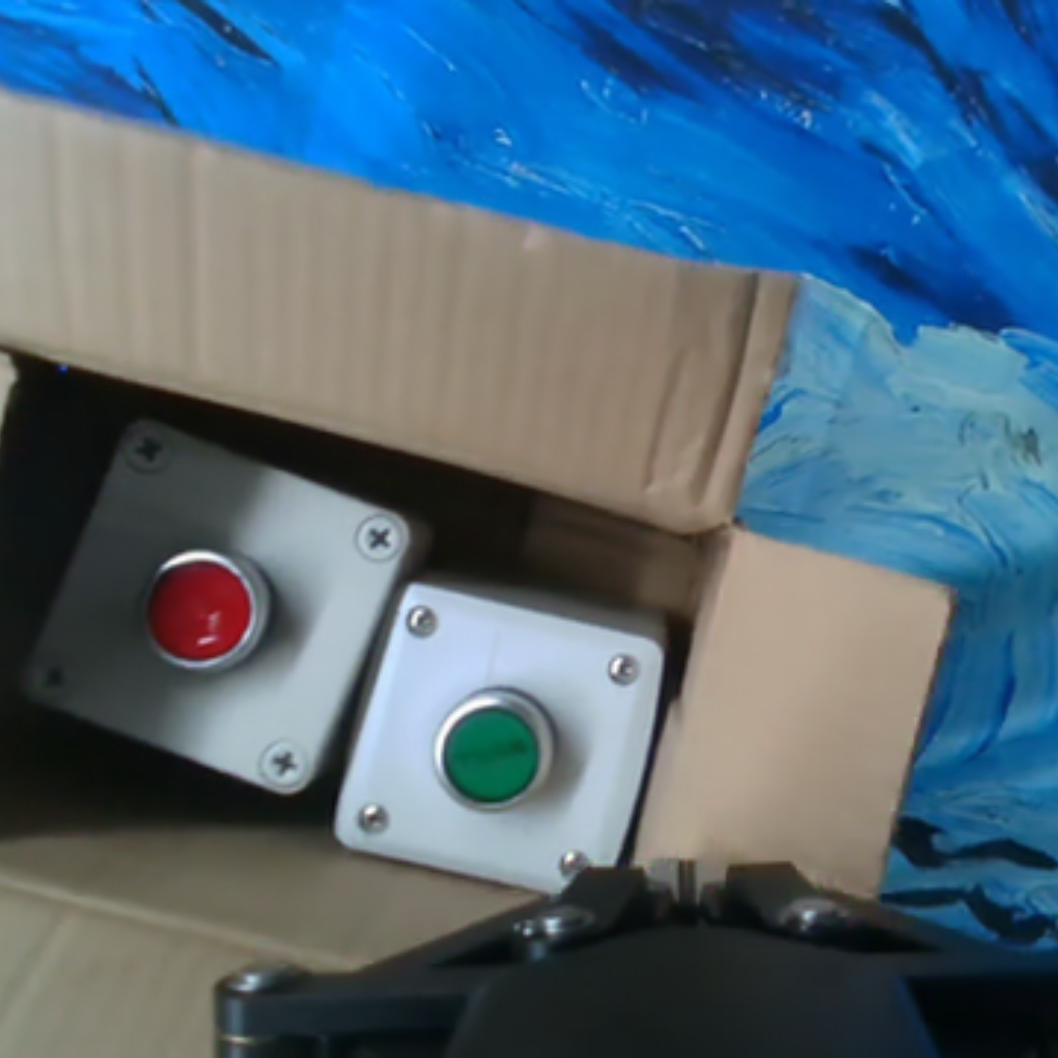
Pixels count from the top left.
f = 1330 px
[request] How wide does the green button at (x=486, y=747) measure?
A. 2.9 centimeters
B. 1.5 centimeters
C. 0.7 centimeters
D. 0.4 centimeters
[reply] A
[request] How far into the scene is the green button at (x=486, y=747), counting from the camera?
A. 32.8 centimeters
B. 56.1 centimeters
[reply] A
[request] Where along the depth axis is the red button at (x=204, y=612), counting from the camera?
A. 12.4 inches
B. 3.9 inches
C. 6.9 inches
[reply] A
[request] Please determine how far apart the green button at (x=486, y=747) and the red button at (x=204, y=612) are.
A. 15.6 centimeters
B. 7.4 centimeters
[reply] B
